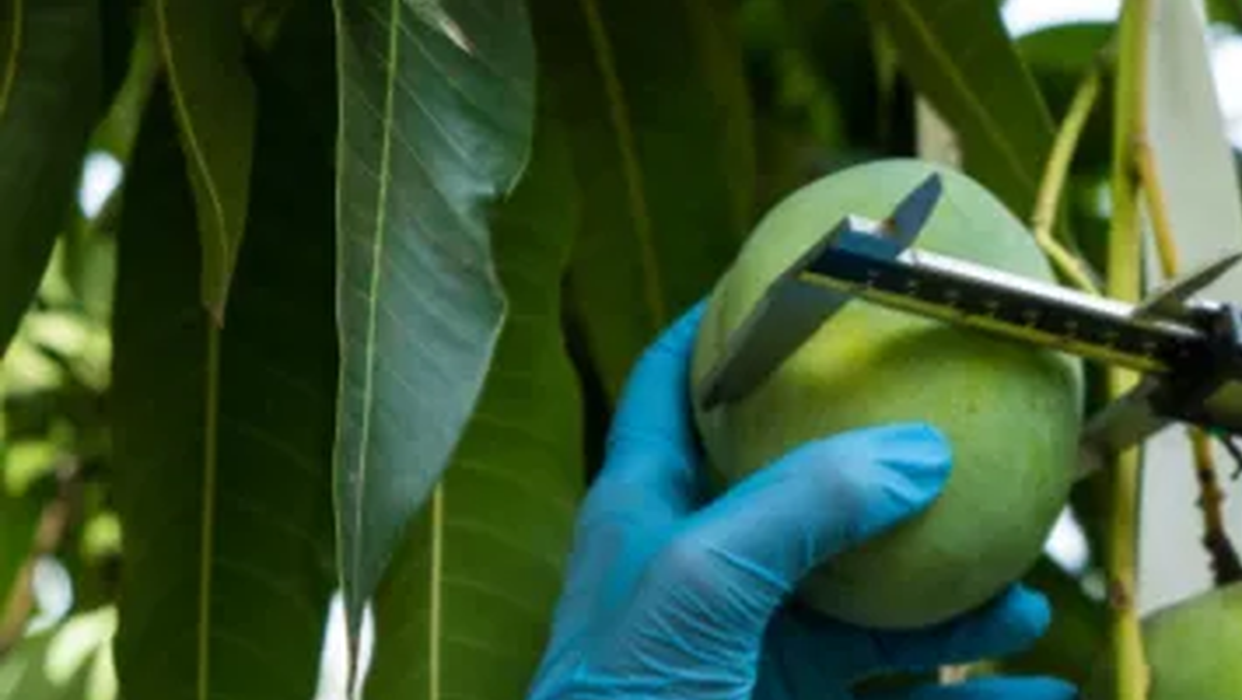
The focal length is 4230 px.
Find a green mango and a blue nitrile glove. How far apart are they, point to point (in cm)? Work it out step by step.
Green mango: at (904, 386), depth ≈ 96.3 cm
Blue nitrile glove: at (715, 698), depth ≈ 98.4 cm
Difference in the image plane ≈ 8.4 cm
Depth difference = 98.4 − 96.3 = 2.1 cm
Distance = √(difference in the image plane² + depth difference²) = √(8.4² + 2.1²) = 8.7 cm
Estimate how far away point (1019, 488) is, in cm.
96.8
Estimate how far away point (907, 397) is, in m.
0.96
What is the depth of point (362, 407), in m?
0.88
